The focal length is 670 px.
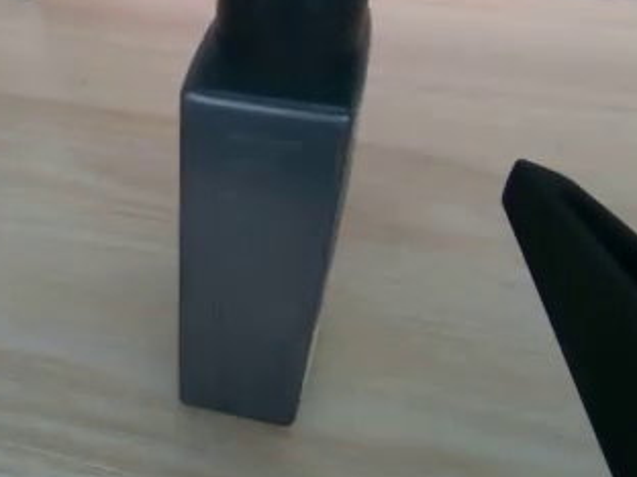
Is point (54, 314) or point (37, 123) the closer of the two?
point (54, 314)

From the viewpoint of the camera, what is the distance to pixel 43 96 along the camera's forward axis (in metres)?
0.296

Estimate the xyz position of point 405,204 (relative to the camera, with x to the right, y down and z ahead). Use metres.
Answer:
(0.032, -0.013, 0.269)

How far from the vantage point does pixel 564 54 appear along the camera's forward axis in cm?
38.2

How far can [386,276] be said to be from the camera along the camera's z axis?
0.238 metres

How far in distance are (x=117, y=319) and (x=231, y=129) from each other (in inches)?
4.25

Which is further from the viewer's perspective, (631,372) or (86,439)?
(86,439)

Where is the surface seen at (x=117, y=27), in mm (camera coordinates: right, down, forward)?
(-113, -119, 358)

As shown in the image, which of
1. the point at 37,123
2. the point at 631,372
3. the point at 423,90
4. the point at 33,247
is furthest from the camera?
the point at 423,90

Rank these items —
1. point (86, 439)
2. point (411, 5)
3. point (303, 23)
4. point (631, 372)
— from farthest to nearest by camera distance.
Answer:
point (411, 5), point (86, 439), point (303, 23), point (631, 372)

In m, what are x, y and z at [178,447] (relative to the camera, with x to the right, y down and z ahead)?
(-0.038, 0.056, 0.176)

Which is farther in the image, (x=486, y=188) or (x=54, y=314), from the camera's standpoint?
(x=486, y=188)

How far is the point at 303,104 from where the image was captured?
4.62 inches

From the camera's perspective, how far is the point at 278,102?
117 millimetres

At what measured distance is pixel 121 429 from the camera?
17.7cm

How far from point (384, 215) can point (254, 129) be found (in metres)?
0.148

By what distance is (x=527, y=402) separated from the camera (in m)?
0.207

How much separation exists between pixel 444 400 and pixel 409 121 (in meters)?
0.151

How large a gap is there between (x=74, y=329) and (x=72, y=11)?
0.244 meters

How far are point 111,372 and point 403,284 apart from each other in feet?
0.337

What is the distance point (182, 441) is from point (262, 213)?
0.263 feet

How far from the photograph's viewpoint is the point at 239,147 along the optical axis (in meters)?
0.122

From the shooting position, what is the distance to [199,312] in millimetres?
154
